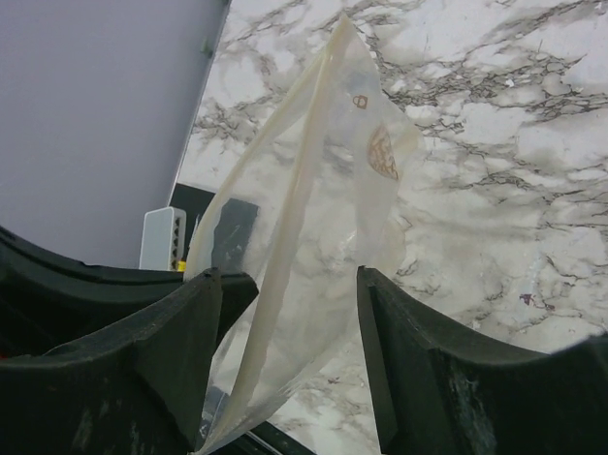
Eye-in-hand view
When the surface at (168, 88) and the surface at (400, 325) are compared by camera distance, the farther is the surface at (168, 88).
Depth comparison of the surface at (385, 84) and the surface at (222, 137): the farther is the surface at (222, 137).
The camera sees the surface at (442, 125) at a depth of 38 centimeters.
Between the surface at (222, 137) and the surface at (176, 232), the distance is 16 centimeters.
